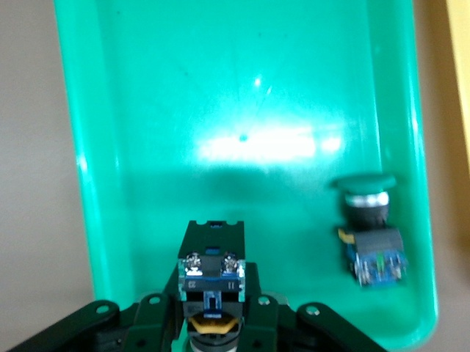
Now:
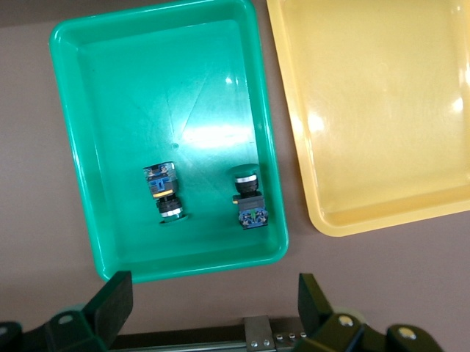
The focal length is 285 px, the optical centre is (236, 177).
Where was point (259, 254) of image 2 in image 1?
[379, 329]
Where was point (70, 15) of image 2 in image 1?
out of view
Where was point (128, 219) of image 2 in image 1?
[159, 256]
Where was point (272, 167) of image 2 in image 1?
[417, 183]
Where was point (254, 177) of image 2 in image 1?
[385, 198]
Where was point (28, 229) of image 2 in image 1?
out of view
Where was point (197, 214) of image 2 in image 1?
[272, 253]
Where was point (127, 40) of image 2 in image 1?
out of view
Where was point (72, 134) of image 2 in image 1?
[76, 110]
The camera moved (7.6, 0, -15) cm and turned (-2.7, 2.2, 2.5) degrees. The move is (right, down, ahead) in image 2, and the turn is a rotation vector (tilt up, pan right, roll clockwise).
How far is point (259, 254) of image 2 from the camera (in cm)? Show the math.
Same point in image 1: (379, 329)
Lens distortion: small
Corrected for the turn = (379, 329) rotated by (2.7, -2.2, -2.5) degrees = (368, 304)
Parallax in x = 368 - 259 = 109 px
Pixels from centre = 368 - 236 = 132 px
Depth = (focal length × move right - pixels from centre × move ahead) / parallax = (285 × 7.6 - 132 × (-15)) / 109 = (2166 - (-1980)) / 109 = 4146 / 109 = 38.0 cm
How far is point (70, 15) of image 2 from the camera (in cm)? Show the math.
Same point in image 1: out of view, so can't triangulate
Estimated depth ≈ 35.8 cm
